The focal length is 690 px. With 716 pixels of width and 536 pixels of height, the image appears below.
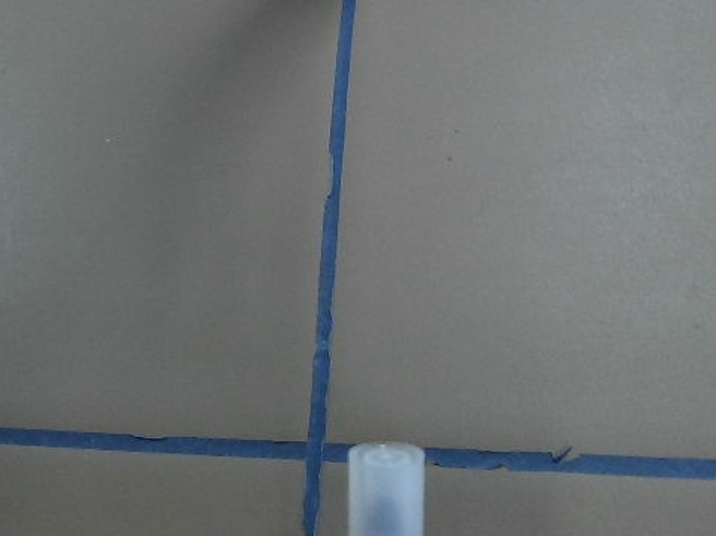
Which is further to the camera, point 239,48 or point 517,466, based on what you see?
point 239,48

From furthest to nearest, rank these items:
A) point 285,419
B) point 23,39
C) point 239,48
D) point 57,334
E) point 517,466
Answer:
point 23,39
point 239,48
point 57,334
point 285,419
point 517,466

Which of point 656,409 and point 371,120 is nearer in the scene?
point 656,409

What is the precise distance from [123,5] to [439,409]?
0.41m

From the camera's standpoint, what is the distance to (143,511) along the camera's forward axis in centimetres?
38.0

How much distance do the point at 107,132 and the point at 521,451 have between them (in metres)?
0.36

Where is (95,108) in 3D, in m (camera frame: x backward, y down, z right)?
(-0.511, -0.118, -0.195)

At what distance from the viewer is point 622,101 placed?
444 mm

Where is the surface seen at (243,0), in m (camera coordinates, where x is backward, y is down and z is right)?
(-0.532, -0.204, -0.087)

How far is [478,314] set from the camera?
15.72 inches

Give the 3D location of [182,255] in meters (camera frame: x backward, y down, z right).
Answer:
(-0.446, -0.008, -0.114)

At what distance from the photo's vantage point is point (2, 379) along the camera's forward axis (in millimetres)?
429

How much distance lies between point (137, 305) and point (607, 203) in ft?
0.96

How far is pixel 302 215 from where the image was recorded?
445 millimetres

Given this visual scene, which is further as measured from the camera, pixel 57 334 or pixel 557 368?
pixel 57 334

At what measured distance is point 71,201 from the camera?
1.570 ft

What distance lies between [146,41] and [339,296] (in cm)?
27.0

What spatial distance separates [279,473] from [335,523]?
4.1 cm

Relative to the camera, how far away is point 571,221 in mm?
415

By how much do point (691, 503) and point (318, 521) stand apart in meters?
0.18

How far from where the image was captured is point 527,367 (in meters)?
0.38

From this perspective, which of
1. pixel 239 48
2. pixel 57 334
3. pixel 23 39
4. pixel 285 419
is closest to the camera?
pixel 285 419

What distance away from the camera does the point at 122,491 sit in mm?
387
